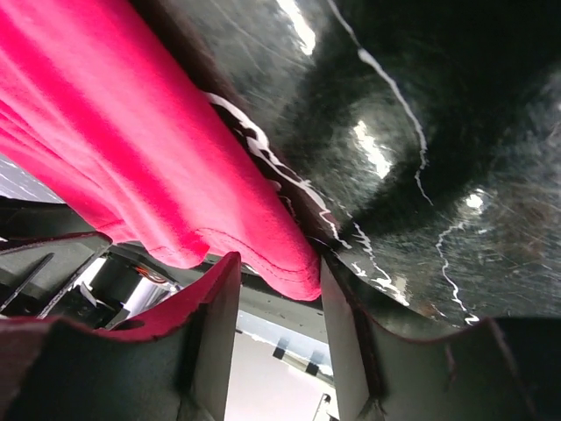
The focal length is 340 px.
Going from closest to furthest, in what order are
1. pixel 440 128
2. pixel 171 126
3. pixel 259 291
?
pixel 440 128
pixel 171 126
pixel 259 291

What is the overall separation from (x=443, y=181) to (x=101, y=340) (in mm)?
72

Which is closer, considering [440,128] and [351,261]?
[440,128]

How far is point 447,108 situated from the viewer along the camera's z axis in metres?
0.06

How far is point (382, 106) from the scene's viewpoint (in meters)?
0.07

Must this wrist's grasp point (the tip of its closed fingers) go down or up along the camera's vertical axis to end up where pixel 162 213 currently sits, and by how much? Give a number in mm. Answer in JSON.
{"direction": "up", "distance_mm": 20}

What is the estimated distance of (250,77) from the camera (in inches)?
3.02

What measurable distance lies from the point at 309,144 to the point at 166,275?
454mm

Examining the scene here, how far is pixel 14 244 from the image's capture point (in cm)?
22.3

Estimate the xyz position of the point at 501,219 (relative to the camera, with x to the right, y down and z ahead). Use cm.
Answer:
(5.1, 0.1, 7.9)

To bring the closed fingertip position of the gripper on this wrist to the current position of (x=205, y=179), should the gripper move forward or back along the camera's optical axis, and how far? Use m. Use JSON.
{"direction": "back", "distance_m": 0.036}

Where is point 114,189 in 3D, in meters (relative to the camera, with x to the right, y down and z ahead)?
(-0.077, -0.011, 0.154)

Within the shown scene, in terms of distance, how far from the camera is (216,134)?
0.09 m

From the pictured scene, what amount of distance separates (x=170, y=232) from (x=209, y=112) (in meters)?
0.09

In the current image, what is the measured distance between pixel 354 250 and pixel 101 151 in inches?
4.02

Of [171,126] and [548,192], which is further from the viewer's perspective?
[171,126]

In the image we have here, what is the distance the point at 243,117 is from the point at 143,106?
2.7 centimetres

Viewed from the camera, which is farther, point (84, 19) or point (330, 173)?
point (330, 173)

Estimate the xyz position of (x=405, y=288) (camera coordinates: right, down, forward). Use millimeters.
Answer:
(51, 31, 143)

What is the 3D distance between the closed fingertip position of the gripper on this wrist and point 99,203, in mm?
155

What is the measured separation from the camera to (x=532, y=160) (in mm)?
62

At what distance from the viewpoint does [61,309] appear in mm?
470

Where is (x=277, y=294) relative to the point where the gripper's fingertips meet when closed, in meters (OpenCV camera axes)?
(-0.004, 0.045, 0.128)

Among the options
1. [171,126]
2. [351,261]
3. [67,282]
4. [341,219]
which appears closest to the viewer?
[171,126]

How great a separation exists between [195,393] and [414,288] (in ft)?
0.32

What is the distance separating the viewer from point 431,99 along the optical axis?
0.199 ft

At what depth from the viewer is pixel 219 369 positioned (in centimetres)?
9.5
